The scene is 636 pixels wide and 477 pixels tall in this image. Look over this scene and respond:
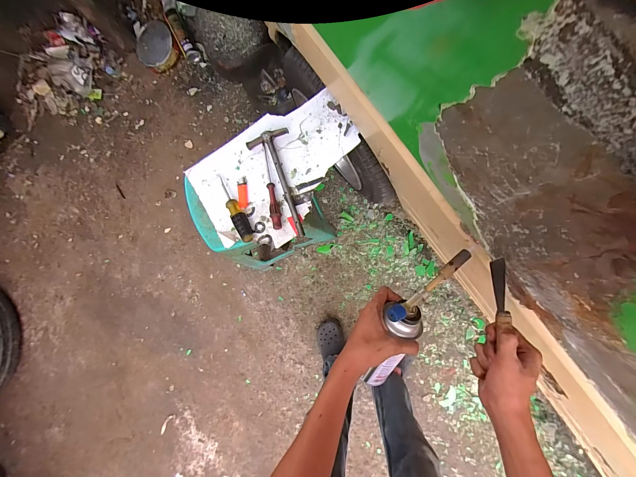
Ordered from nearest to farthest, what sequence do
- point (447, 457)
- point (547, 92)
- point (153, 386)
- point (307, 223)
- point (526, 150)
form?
point (547, 92), point (526, 150), point (307, 223), point (447, 457), point (153, 386)

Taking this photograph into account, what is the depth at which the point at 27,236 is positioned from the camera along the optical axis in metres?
1.348

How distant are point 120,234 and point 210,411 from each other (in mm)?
849

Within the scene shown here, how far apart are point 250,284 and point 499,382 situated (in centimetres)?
94.4

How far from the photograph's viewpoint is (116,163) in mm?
1265

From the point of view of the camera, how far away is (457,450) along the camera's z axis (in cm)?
100.9

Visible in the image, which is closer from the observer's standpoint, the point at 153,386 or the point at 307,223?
the point at 307,223

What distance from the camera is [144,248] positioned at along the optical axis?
48.68 inches

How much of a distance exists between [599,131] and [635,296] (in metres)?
0.154

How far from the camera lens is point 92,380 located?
1237 mm

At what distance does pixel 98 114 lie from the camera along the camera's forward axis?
1297 millimetres

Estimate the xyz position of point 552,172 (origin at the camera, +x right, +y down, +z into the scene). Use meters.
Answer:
(0.184, -0.052, 0.222)

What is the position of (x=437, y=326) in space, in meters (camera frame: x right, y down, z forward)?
(0.439, 0.323, 1.033)

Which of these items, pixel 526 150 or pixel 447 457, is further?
pixel 447 457

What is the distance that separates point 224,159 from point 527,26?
0.622 metres

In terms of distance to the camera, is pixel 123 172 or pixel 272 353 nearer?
pixel 272 353

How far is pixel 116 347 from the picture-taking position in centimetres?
123.2

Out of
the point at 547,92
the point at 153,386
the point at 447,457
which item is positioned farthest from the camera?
the point at 153,386

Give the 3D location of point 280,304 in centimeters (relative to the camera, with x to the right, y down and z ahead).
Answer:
(-15.2, 26.3, 113.1)

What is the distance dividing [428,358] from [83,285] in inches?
58.80

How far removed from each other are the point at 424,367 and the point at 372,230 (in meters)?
0.540

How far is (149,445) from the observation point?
3.830 ft

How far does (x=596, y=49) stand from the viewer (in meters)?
0.147
